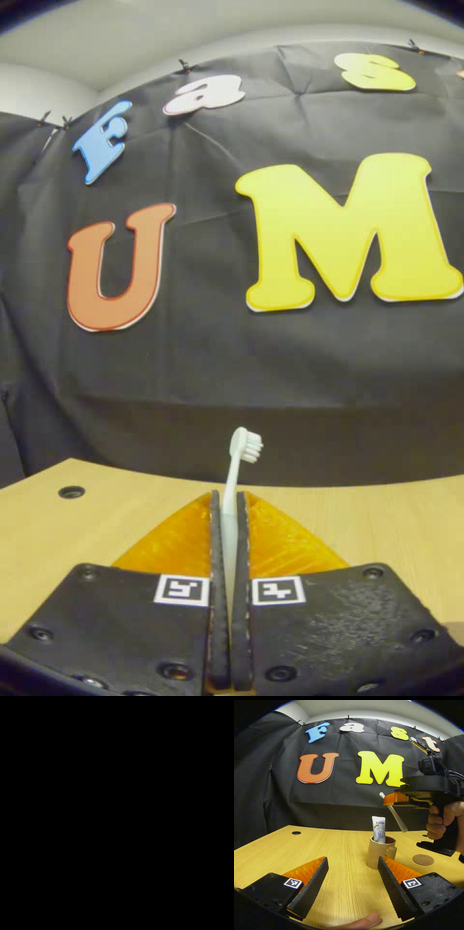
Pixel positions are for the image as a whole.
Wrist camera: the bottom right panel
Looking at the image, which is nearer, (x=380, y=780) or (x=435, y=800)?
(x=435, y=800)

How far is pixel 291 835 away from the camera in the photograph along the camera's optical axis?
1.538 feet

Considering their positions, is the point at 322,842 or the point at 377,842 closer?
the point at 377,842

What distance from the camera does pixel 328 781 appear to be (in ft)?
2.029

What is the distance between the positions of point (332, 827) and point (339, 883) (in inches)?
18.90

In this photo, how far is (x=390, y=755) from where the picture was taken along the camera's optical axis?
1.912ft

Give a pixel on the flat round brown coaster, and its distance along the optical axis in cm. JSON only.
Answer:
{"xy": [423, 859], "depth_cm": 26.2}

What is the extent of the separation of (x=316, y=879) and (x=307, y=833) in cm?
48.1

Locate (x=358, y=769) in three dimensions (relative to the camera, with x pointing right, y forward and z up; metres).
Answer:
(0.058, 0.608, 0.342)

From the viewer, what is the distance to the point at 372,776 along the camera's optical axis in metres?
0.601

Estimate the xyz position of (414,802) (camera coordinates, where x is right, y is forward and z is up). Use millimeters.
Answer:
(136, 179, 32)

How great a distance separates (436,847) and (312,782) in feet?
2.341

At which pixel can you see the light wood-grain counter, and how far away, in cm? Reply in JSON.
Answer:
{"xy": [330, 844], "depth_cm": 41.8}

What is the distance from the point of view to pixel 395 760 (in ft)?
1.917

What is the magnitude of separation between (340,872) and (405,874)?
0.646 ft

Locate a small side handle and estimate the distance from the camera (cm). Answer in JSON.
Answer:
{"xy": [392, 851], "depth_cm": 21.5}

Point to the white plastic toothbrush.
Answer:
(396,815)

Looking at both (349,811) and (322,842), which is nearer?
(322,842)

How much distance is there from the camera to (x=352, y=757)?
1.996ft

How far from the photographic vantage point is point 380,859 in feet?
0.445

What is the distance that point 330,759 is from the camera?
2.021ft
